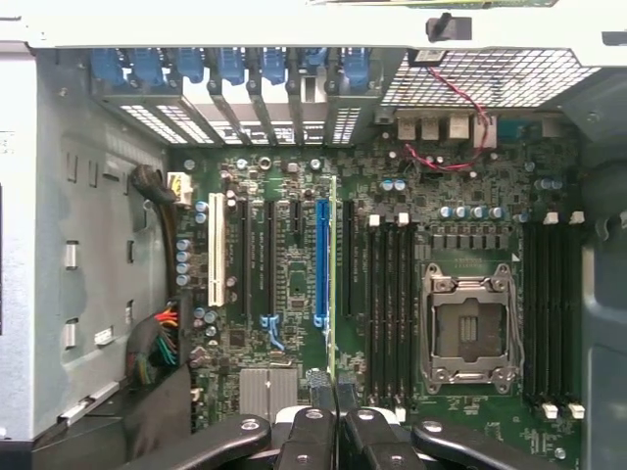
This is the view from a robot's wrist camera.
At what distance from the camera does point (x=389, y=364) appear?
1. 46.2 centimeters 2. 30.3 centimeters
2
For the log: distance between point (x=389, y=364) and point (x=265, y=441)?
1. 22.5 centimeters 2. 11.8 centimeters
1
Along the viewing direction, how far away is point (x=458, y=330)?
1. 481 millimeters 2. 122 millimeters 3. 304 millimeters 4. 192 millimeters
3
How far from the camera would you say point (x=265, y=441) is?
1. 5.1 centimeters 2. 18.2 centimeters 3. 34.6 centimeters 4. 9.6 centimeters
4
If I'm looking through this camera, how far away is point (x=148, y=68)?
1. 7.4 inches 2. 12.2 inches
1
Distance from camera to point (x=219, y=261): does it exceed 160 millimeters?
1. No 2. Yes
2
